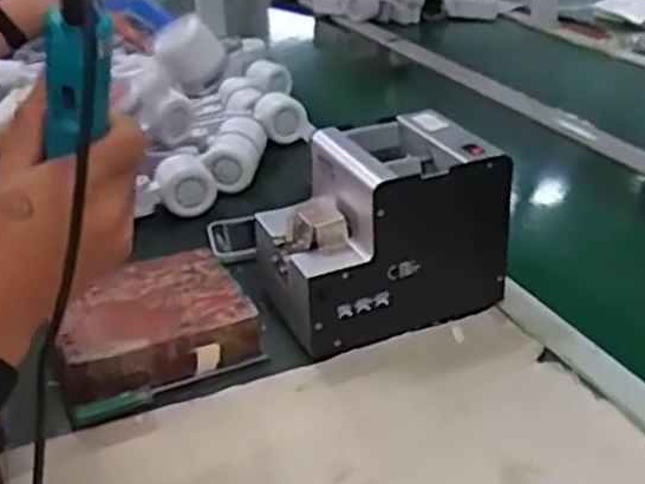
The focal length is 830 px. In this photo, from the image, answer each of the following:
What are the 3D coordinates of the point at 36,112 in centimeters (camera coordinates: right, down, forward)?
(-15.6, -7.1, 46.5)

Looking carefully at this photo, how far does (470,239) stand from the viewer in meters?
0.656

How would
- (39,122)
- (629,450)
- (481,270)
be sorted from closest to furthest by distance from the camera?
1. (39,122)
2. (629,450)
3. (481,270)

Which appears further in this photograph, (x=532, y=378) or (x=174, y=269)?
(x=174, y=269)

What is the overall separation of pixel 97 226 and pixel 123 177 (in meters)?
0.031

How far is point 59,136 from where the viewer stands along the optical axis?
453 millimetres

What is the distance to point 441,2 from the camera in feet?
5.108

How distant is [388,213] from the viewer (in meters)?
0.617

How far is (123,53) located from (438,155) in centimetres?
61.0

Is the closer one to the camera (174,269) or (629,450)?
(629,450)

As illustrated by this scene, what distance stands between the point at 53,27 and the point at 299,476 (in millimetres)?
313

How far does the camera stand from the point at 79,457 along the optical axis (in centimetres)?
56.9

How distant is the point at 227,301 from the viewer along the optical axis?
663 mm

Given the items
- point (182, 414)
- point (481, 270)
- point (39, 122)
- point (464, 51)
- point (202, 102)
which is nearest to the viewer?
point (39, 122)

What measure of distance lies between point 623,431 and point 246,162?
523 mm

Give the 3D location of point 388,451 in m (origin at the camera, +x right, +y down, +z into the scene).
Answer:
(0.045, 0.144, 0.568)

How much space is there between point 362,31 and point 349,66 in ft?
0.687

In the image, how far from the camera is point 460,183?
625 millimetres

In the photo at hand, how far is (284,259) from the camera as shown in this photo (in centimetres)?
66.2

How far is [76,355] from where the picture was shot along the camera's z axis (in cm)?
60.6

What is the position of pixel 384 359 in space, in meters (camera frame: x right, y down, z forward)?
(0.050, 0.094, 0.659)

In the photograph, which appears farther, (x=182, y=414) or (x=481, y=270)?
(x=481, y=270)

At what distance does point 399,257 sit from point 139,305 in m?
0.210
